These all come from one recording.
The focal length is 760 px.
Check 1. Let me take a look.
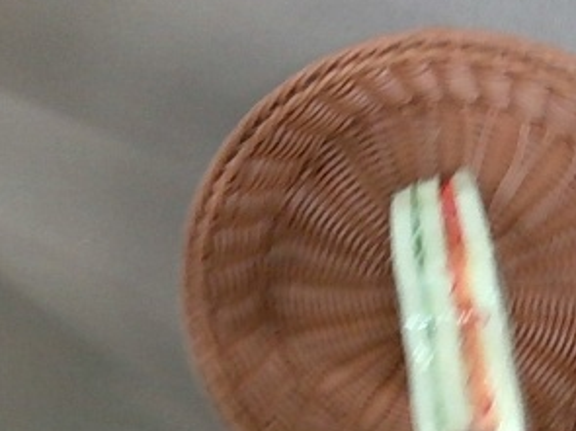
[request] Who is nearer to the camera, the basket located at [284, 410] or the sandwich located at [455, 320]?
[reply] Comparing the basket located at [284, 410] and the sandwich located at [455, 320], the smaller distance from the camera belongs to the sandwich.
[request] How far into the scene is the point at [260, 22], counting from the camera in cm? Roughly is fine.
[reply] The distance between the camera and the point at [260, 22] comes out to 44 centimeters.
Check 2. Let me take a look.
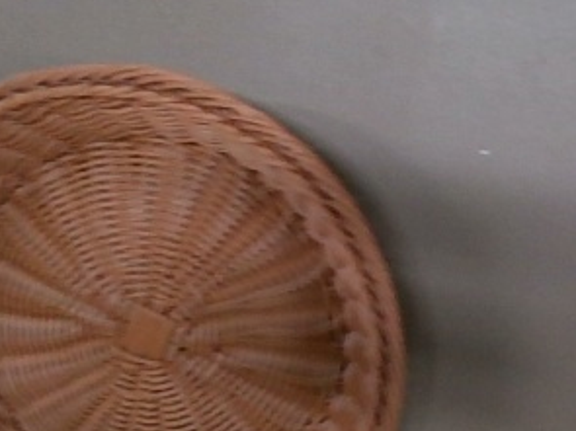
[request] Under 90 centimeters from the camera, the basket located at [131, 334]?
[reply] yes
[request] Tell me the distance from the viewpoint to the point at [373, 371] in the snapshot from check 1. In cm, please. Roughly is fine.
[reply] The point at [373, 371] in the snapshot from check 1 has a depth from the camera of 46 centimeters.
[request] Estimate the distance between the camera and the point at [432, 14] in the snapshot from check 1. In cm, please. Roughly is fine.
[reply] The point at [432, 14] in the snapshot from check 1 appears at a camera distance of 42 centimeters.
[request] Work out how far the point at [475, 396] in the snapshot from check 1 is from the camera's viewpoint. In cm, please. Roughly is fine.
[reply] The point at [475, 396] in the snapshot from check 1 appears at a camera distance of 34 centimeters.
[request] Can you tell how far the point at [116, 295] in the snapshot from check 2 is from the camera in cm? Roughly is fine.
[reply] The point at [116, 295] in the snapshot from check 2 lies at roughly 45 centimeters from the camera.
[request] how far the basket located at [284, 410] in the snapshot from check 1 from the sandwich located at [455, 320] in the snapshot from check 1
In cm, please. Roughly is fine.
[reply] Going straight from the basket located at [284, 410] in the snapshot from check 1 to the sandwich located at [455, 320] in the snapshot from check 1 covers 14 centimeters.
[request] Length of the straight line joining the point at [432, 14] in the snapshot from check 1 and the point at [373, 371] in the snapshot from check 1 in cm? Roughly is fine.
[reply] Between the point at [432, 14] in the snapshot from check 1 and the point at [373, 371] in the snapshot from check 1, the distance is 21 centimeters.
